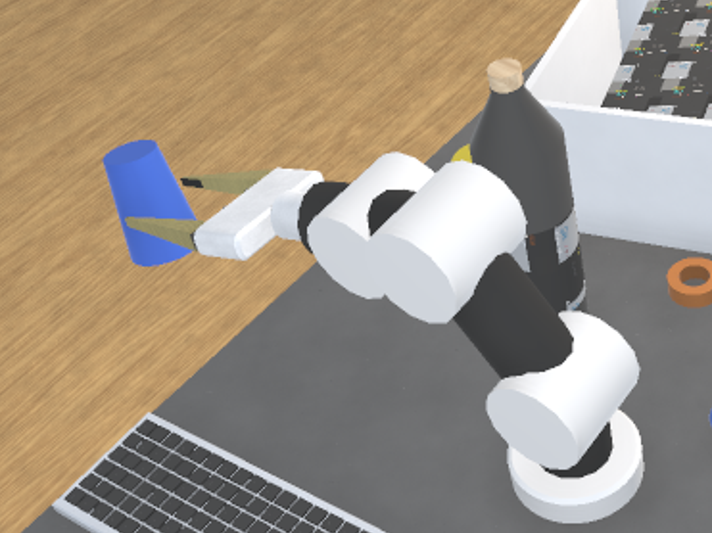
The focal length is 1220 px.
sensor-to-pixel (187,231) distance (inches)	47
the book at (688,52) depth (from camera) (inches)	50
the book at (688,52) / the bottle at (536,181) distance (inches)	12
